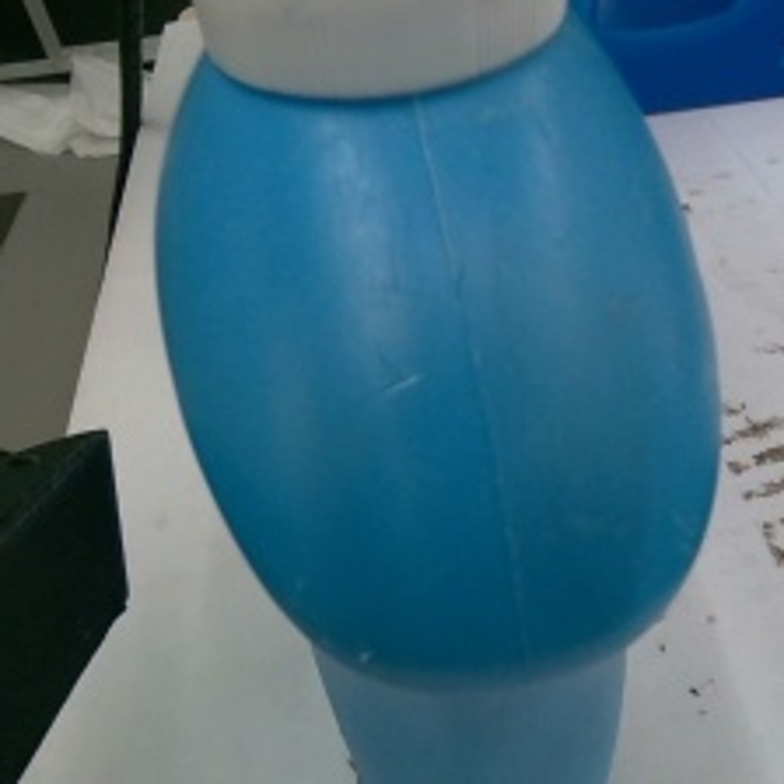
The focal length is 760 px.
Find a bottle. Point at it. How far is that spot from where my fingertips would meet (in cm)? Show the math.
Where the fingertips would meet: pixel (458, 463), depth ≈ 11.2 cm
Bottle: pixel (446, 383), depth ≈ 6.0 cm
Forward = object depth - fingertip depth = 6.0 - 11.2 = -5.2 cm
Right of the fingertips ≈ -0.5 cm
Down from the fingertips ≈ -0.9 cm
Straight-line distance = sqrt(forward^2 + right^2 + down^2) = sqrt((-5.2)^2 + (-0.5)^2 + (-0.9)^2) = 5.3 cm
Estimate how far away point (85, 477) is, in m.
0.085
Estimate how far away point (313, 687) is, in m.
0.206
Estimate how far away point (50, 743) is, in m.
0.202
